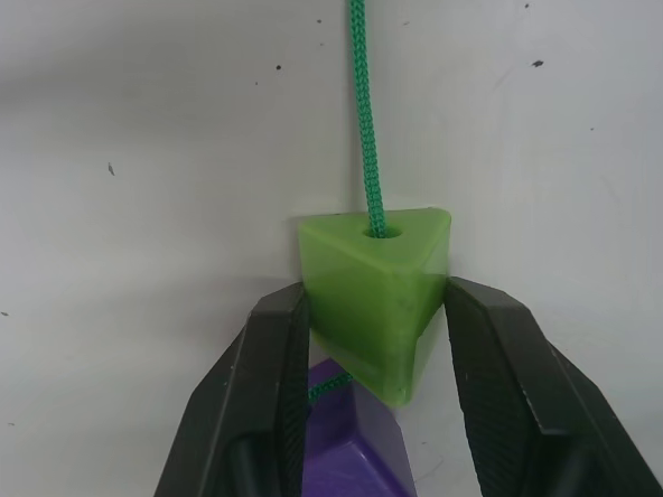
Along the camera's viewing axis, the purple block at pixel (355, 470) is 9.1 centimeters out.
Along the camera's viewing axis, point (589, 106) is 9.1 centimeters out.
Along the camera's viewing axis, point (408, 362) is 8.6 centimeters out.
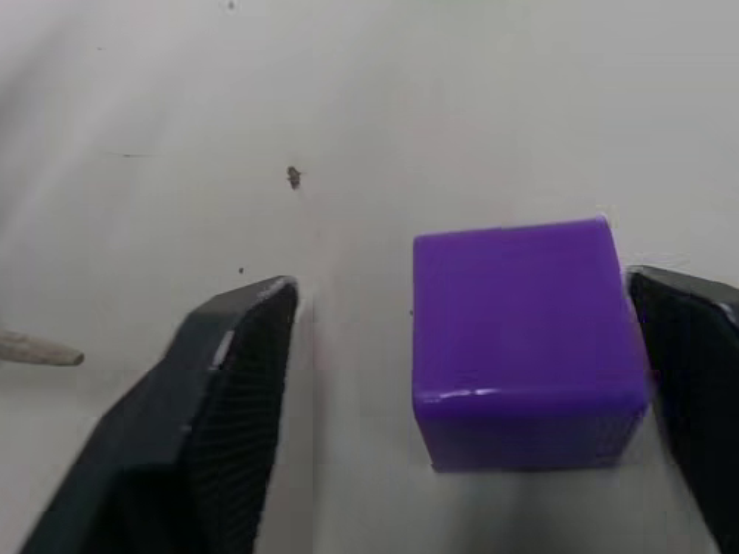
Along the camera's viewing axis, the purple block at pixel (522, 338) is 7.7 centimeters out.
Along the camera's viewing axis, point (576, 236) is 8.4 centimeters out.
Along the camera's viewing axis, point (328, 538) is 9.2 centimeters out.
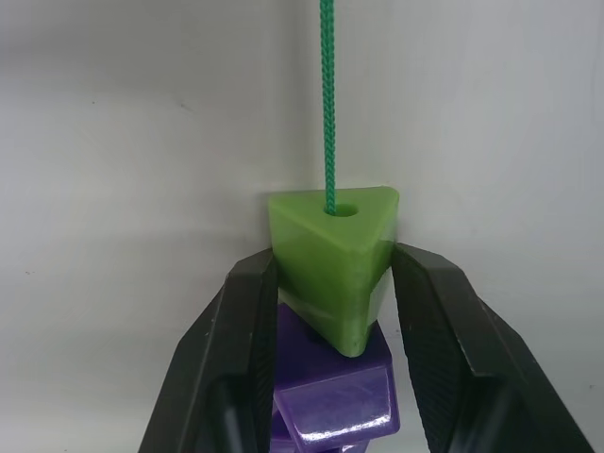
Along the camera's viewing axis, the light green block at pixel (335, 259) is 7.7 centimeters out.
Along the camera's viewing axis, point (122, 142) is 8.7 centimeters out.
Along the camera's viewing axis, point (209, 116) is 8.5 centimeters out.
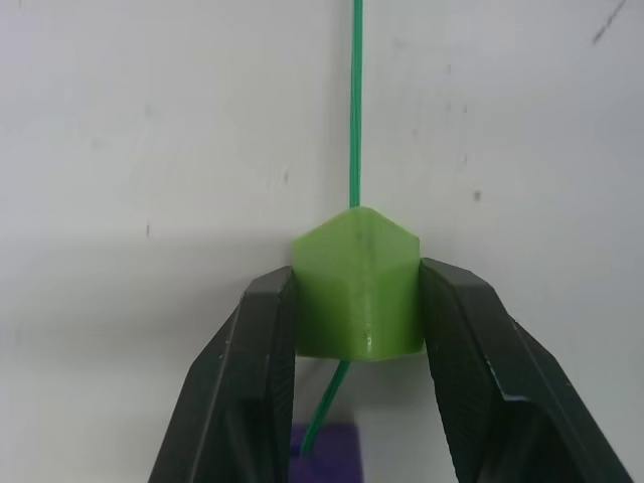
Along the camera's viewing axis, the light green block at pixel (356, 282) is 8.3 centimeters out.
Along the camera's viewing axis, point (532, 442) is 5.9 centimeters out.
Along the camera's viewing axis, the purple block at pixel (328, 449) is 9.0 centimeters out.
